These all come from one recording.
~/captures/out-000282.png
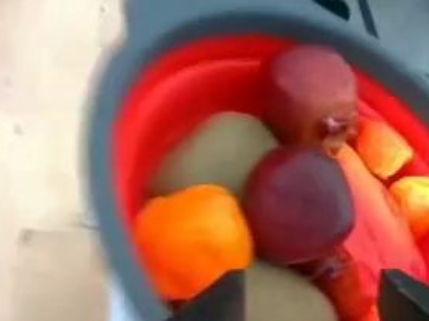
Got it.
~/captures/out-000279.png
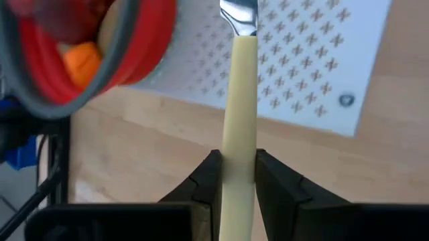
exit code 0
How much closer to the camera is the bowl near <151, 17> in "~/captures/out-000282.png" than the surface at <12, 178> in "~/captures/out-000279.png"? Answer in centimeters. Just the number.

259.5

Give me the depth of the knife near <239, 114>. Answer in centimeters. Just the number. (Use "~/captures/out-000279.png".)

10.6

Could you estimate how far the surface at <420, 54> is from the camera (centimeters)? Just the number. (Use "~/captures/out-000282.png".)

247.7

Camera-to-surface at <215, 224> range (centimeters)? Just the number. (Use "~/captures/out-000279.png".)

7.2

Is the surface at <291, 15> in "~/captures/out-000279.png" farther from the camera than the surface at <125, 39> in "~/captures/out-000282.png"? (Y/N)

N

